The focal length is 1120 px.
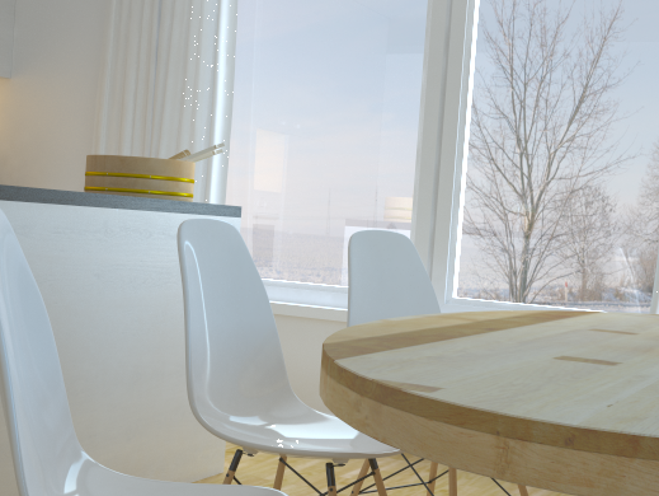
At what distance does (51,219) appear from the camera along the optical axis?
302 centimetres

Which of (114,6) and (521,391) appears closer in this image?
(521,391)

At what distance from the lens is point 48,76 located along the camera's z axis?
5.63 m

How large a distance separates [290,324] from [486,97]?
4.28ft

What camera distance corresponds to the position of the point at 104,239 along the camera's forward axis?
325 centimetres

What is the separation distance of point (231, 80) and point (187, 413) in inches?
76.4

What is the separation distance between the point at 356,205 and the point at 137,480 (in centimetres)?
330

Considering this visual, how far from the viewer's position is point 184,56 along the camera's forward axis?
17.0ft

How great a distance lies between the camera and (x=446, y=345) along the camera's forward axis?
1.79m

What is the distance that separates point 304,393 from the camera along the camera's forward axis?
5.00m

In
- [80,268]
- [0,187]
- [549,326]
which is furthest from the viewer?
[80,268]

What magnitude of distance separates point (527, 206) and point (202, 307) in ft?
8.46

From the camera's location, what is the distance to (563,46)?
463 cm

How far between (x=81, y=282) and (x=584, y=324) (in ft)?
4.70

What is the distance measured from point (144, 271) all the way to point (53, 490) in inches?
73.0

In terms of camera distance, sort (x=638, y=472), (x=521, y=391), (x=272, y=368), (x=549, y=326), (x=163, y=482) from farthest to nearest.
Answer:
(x=272, y=368) > (x=549, y=326) > (x=163, y=482) > (x=521, y=391) > (x=638, y=472)

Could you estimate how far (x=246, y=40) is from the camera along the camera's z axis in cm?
525

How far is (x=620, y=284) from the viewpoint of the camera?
14.9 ft

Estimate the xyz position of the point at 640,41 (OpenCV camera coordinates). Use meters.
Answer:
(1.21, -0.80, 4.51)

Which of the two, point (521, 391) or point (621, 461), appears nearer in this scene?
point (621, 461)

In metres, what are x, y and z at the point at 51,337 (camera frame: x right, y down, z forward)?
(-0.44, 0.14, 1.74)

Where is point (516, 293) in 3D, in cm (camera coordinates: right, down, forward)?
(77, 19, 470)

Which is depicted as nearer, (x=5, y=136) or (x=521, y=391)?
(x=521, y=391)
